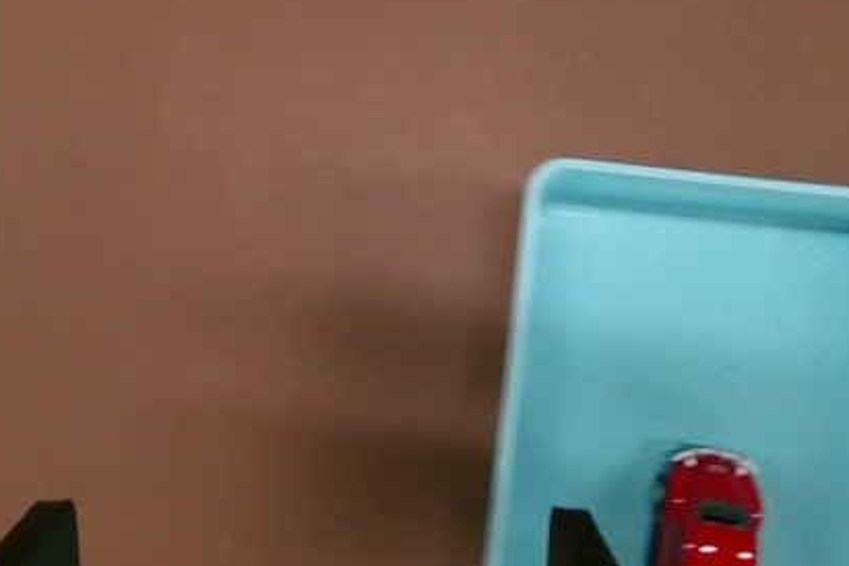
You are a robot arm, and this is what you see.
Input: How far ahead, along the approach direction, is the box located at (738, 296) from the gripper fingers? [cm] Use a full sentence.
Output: Moving straight along its axis, the tool tip reaches the level of the box located at (738, 296) after 23.0cm.
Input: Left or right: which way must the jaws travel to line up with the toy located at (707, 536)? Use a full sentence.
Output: To grasp the toy located at (707, 536), the jaws have to slide right.
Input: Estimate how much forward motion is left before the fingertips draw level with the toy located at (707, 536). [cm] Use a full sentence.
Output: The along-axis distance from the fingertips to the toy located at (707, 536) works out to 18.3cm.
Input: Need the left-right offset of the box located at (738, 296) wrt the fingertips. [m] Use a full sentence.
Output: I need to move sideways to line up with the box located at (738, 296), and the move is 0.194m to the right.
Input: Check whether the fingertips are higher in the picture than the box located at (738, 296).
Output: No.
